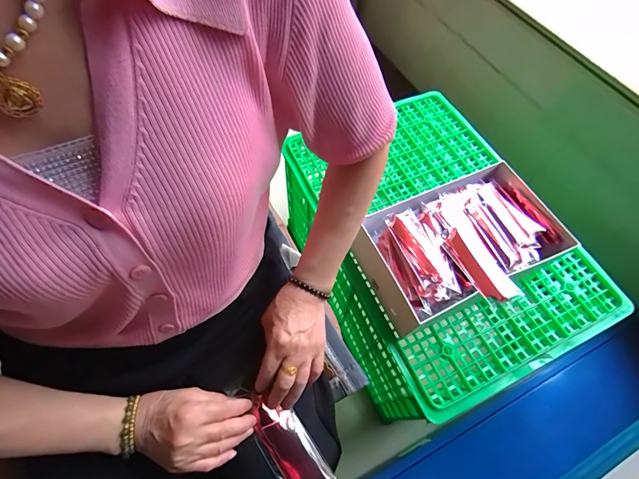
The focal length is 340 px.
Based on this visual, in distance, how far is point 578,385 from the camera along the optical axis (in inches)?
32.20

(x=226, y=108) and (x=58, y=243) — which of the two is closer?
(x=58, y=243)

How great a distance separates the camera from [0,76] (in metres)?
0.15

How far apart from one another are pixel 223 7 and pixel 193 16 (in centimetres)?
1.7

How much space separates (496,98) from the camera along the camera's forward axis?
1.16m

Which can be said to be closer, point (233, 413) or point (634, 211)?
point (233, 413)

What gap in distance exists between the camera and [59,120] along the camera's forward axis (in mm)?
178

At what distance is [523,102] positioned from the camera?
42.37 inches

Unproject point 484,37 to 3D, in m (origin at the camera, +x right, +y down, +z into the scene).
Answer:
(0.554, -0.679, 1.128)

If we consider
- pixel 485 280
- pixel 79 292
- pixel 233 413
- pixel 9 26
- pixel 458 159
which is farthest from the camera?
pixel 458 159

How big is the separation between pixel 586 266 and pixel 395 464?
593 millimetres

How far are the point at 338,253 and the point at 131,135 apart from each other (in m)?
0.25

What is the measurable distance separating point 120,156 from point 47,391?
10.65 inches

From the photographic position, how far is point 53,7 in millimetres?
149

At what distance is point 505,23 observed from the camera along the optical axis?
1034 mm

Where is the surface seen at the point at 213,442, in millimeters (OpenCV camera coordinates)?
(-110, 210, 348)

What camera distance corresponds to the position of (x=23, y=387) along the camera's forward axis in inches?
12.09

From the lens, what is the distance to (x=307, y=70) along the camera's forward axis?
0.835ft

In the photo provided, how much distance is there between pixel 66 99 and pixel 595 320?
785mm

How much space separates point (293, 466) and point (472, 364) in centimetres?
35.3

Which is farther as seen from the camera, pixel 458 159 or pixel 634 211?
pixel 634 211

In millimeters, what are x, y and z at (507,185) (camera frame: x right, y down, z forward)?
(356, -102, 634)

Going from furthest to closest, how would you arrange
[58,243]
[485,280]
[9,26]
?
[485,280]
[58,243]
[9,26]
